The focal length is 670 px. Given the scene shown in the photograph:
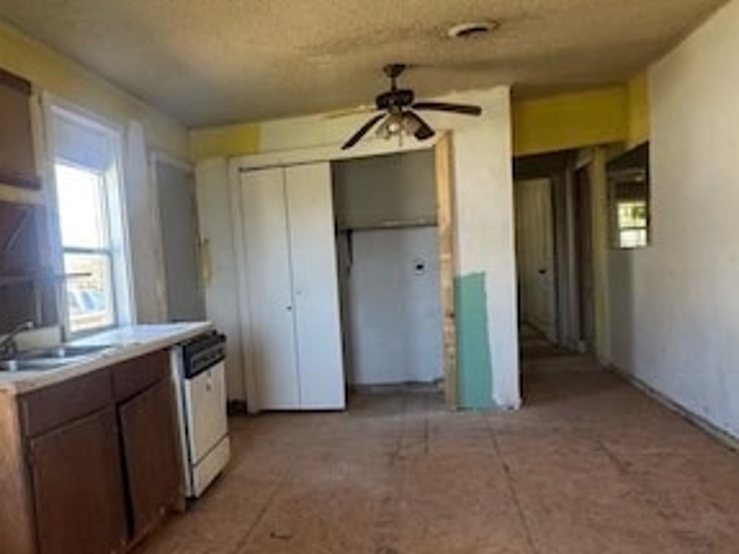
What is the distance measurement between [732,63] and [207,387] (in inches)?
128

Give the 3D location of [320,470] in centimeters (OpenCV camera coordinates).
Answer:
(-31, 114, 389)

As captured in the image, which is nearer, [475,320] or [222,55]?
[222,55]

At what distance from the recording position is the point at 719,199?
4.33 metres

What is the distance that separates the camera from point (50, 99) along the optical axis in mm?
3317

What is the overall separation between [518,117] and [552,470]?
3.28 m

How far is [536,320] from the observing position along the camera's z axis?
10192mm

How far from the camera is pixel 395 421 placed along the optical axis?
5036 mm

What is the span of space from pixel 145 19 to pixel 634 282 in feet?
14.7

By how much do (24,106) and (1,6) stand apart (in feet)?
1.50

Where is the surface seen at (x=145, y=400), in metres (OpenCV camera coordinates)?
(-1.04, 0.57, 2.90)

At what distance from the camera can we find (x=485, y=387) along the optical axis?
534 centimetres

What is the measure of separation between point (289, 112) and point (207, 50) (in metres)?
1.63

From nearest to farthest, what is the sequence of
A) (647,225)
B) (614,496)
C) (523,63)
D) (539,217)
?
1. (614,496)
2. (523,63)
3. (647,225)
4. (539,217)

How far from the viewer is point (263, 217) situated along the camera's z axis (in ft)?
17.8

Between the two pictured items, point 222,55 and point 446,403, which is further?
point 446,403

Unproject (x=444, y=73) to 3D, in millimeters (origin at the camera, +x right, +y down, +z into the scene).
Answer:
(427, -1335, 4821)

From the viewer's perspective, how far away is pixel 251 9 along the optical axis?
10.5 ft

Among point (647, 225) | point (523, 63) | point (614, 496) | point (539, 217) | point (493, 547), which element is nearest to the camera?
point (493, 547)

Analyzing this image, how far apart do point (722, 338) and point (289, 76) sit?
9.79 ft

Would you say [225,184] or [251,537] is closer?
[251,537]

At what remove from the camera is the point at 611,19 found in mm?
4101

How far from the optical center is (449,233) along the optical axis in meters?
5.28
